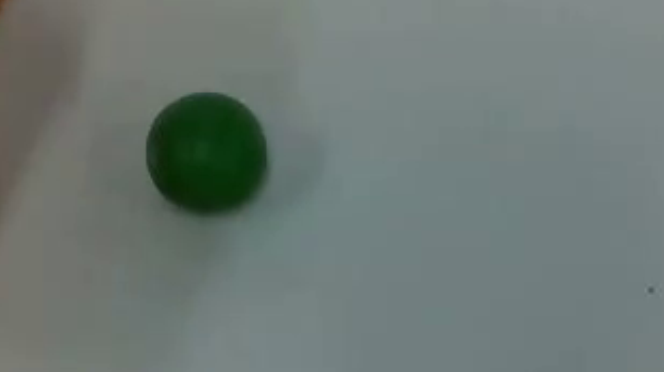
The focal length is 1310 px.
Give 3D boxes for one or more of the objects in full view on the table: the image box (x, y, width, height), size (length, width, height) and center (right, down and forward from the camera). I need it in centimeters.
1. green ball: [146, 92, 120, 121]; [4.0, 3.5, 3.9]; [-4.5, -0.7, 49.3] cm

